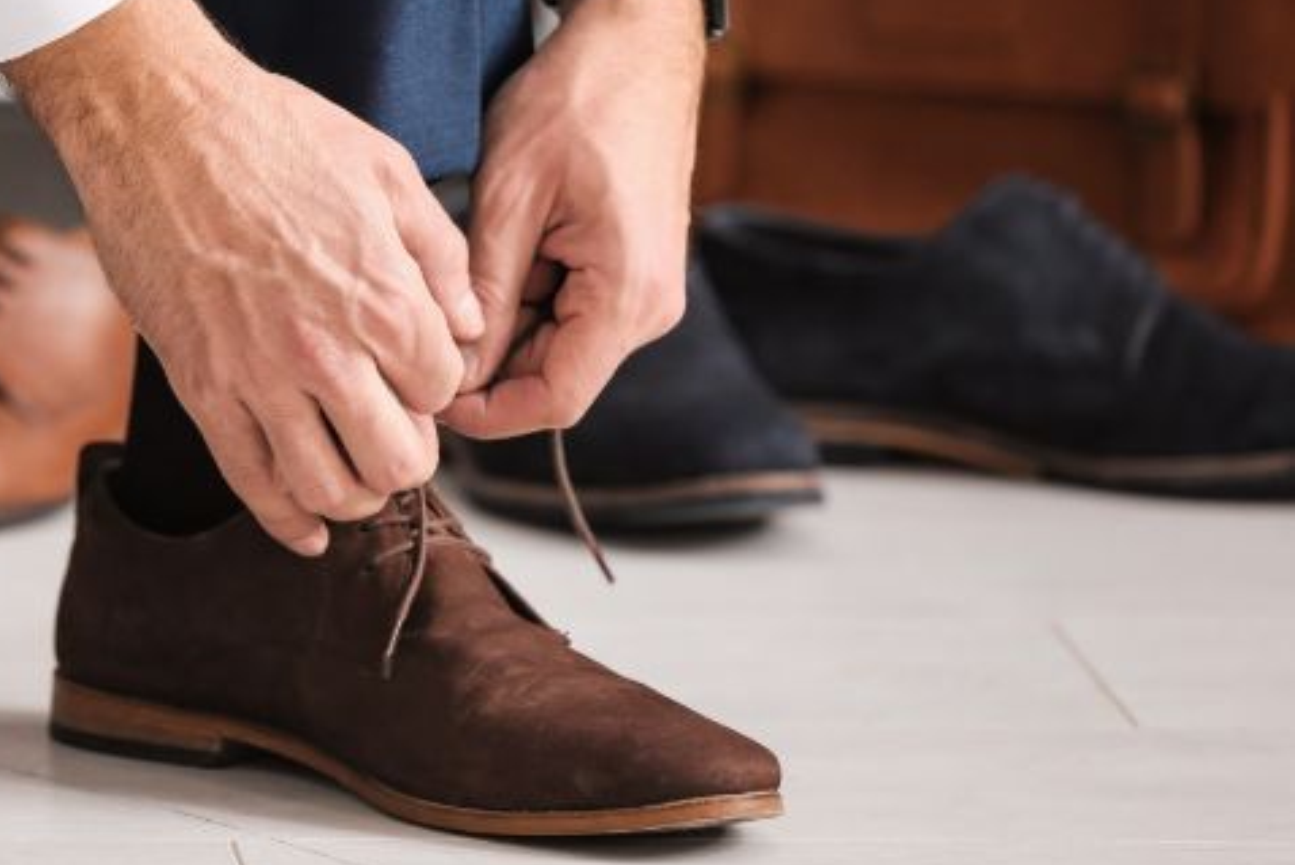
Input: Can u tell how long the brown suede shoe at pixel 377,676 is
Report lengths in m.
Output: At full length, the brown suede shoe at pixel 377,676 measures close to 0.27m.
Input: What's the minimum gripper opening that fits around the brown suede shoe at pixel 377,676 in m?
Output: The span of the brown suede shoe at pixel 377,676 from edge to edge is 0.11m.
Input: Give me the width of the navy blue suede shoe at pixel 659,440, please. Report lengths in m.
Output: The real width of the navy blue suede shoe at pixel 659,440 is roughly 0.08m.
Input: For the navy blue suede shoe at pixel 659,440 and the brown suede shoe at pixel 377,676, which is farther from the camera?
Output: Between the navy blue suede shoe at pixel 659,440 and the brown suede shoe at pixel 377,676, the object deeper in the scene is the navy blue suede shoe.
